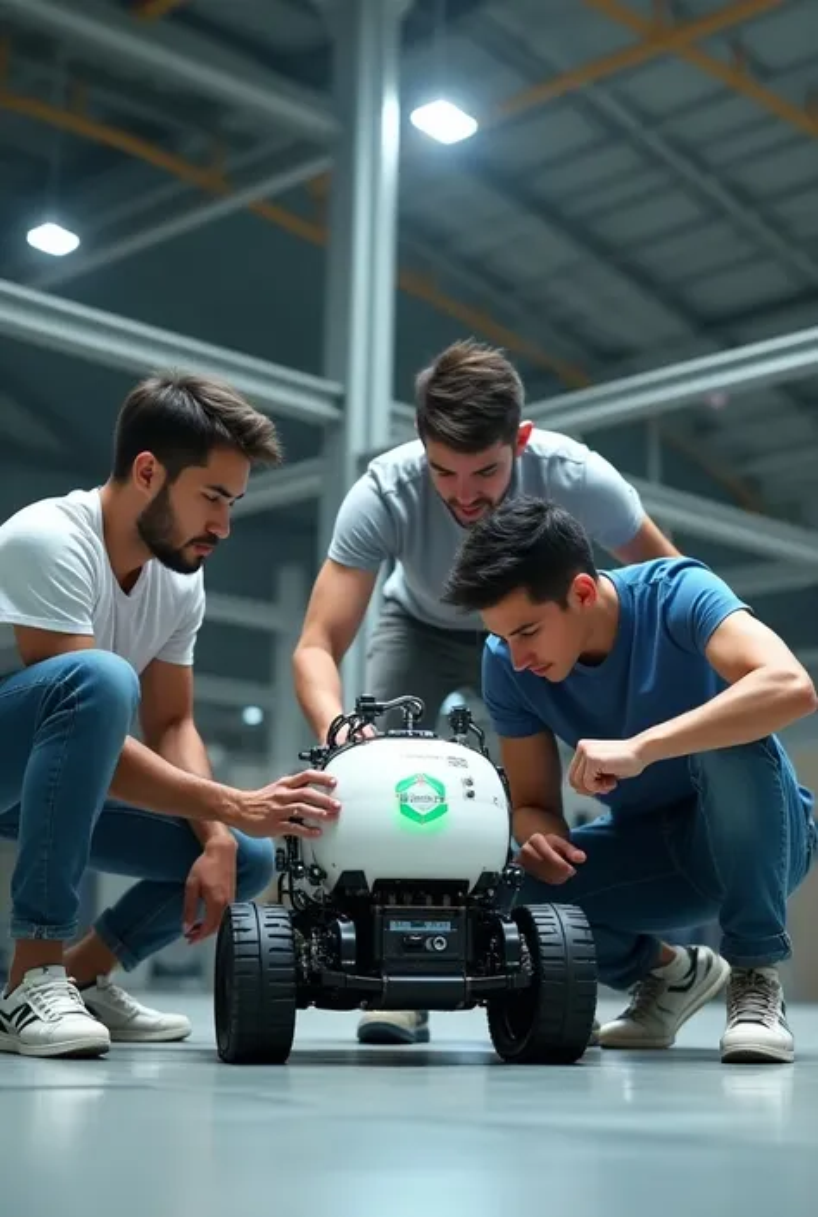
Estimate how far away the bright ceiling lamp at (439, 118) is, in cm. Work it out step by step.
Edges: (418, 106), (469, 138)
Actual span ≈ 17.2 cm
Apparent span = √((469 − 418)² + (138 − 106)²) = 60 px
Focal length ≈ 1570 px
Depth = focal length × actual span / apparent span = 1570 × 17.2 / 60 = 450.1 cm
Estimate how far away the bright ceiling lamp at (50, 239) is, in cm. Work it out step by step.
Edges: (32, 228), (74, 251)
Actual span ≈ 18.6 cm
Apparent span = √((74 − 32)² + (251 − 228)²) = 48 px
Depth = focal length × actual span / apparent span = 1570 × 18.6 / 48 = 608.4 cm
